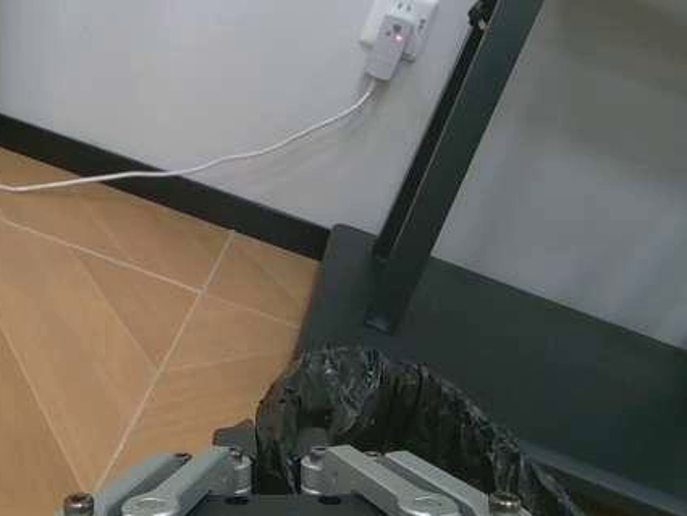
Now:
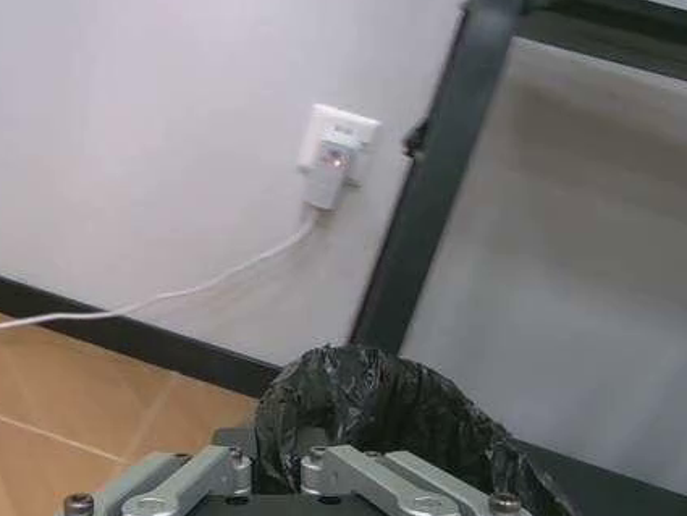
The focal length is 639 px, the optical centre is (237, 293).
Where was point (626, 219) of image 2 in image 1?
[650, 98]
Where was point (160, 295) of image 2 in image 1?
[225, 159]
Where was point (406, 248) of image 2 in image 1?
[472, 99]
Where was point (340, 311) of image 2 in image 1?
[386, 177]
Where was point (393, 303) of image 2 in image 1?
[457, 147]
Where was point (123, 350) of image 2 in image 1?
[187, 209]
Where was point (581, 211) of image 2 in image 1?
[610, 90]
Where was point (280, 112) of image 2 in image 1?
out of view
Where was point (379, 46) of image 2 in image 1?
out of view
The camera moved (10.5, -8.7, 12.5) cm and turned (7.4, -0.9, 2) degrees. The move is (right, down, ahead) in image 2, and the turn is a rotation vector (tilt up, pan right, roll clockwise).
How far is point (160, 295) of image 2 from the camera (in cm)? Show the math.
Same point in image 1: (225, 159)
Lens distortion: small
Without the rotation = (225, 159) rotated by (-7.4, 0.9, -2) degrees = (232, 244)
Disparity in x = 232 - 160 = 72 px
Pixels from centre = 232 - 237 = -5 px
Depth = (focal length * move right - pixels from centre * move ahead) / disparity = (639 * 10.5 - (-5) * 12.5) / 72 = (6709.5 - (-62.5)) / 72 = 6772 / 72 = 94.1 cm
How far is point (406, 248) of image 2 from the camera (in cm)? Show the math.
Same point in image 1: (472, 99)
Lens distortion: small
Without the rotation = (472, 99) rotated by (-7.4, 0.9, -2) degrees = (471, 177)
Disparity in y = 177 - 248 = -71 px
Pixels from centre = 177 - 293 = -116 px
Depth = (focal length * move down - pixels from centre * move ahead) / disparity = (639 * (-8.7) - (-116) * 12.5) / (-71) = (-5559.3 - (-1450)) / (-71) = -4109.3 / (-71) = 57.9 cm
